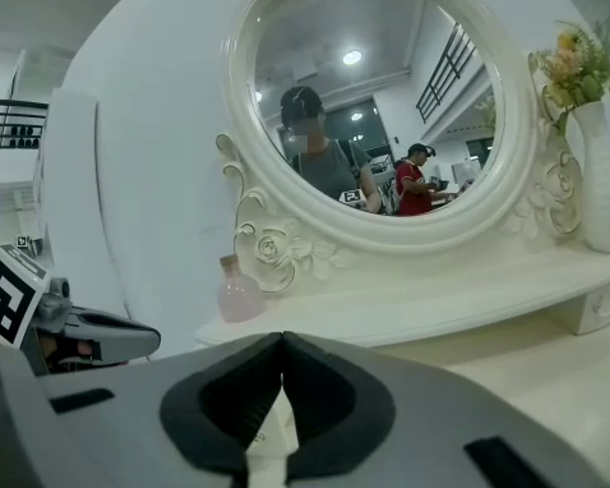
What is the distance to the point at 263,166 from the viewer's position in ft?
0.940

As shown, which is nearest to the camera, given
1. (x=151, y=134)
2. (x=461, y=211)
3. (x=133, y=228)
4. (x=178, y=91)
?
(x=461, y=211)

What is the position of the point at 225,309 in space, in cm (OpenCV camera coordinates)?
(-12.6, 10.7, 28.3)

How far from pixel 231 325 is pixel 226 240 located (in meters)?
0.184

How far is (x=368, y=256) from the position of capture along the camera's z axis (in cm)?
28.4

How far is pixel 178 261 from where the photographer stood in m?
0.446

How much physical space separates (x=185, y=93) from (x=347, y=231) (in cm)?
51.1

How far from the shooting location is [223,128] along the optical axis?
0.341 meters

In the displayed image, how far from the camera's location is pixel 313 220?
28.5 centimetres

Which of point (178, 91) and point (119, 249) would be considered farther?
point (119, 249)

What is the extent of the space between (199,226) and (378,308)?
395 millimetres

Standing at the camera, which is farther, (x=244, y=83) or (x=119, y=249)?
(x=119, y=249)

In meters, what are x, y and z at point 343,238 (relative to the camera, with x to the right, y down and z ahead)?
(0.057, -0.008, 0.278)

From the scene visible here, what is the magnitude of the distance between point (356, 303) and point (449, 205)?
0.641 ft

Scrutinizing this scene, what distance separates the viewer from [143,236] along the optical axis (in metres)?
0.479

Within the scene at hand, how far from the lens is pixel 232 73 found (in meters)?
0.278

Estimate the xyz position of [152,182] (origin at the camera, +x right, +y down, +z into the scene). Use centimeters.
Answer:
(-42.7, -17.6, 43.0)

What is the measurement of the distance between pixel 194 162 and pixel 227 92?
6.92 inches

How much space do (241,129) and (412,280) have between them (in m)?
0.364

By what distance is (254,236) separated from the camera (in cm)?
32.8

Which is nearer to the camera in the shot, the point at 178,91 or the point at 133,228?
the point at 178,91

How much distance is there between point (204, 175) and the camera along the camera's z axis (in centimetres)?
37.6

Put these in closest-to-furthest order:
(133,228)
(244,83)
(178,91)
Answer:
(244,83) → (178,91) → (133,228)
